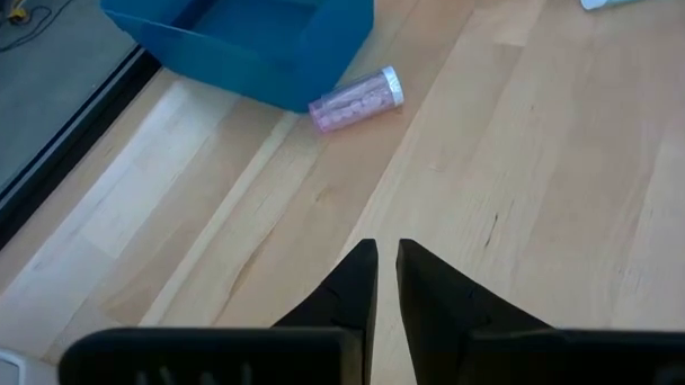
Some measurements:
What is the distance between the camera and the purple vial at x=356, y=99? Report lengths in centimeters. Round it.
Depth: 25 cm.

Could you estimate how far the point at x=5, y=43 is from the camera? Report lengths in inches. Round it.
It's roughly 85 in from the lens.

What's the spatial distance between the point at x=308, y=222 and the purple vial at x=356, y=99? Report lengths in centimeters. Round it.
Somewhere around 9 cm.

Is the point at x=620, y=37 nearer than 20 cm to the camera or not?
nope

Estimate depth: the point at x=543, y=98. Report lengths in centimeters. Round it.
That's 24 cm.

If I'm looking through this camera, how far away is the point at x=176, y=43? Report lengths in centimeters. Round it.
About 27 cm.

